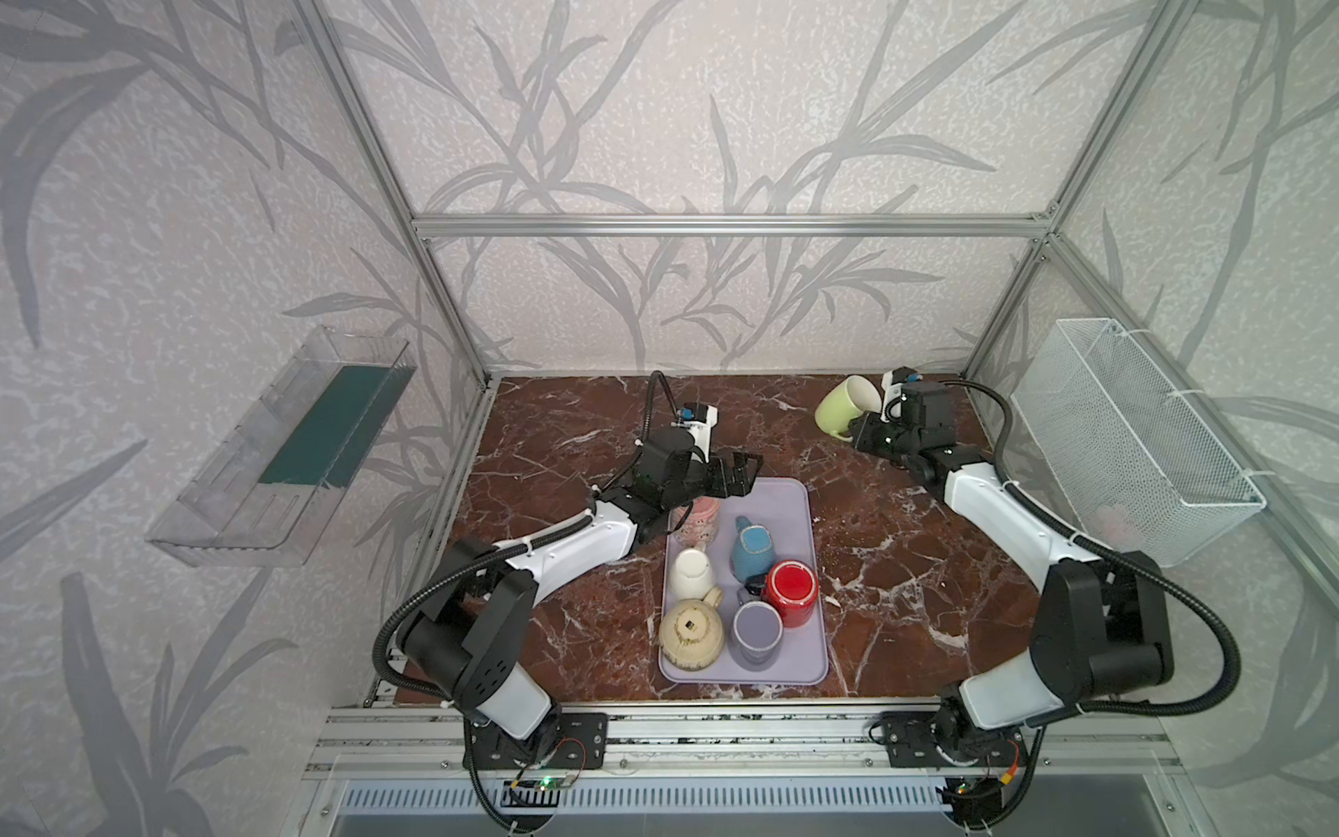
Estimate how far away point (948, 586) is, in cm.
91.6
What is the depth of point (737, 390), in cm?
121.9
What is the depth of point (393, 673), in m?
0.451
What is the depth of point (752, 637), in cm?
76.7
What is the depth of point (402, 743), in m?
0.763
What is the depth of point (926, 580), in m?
0.916
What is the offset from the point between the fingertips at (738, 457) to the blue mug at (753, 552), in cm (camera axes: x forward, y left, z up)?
-3.0, -2.2, -15.2
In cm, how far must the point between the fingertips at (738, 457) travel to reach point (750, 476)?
7.3
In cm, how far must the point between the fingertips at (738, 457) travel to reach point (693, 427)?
12.4
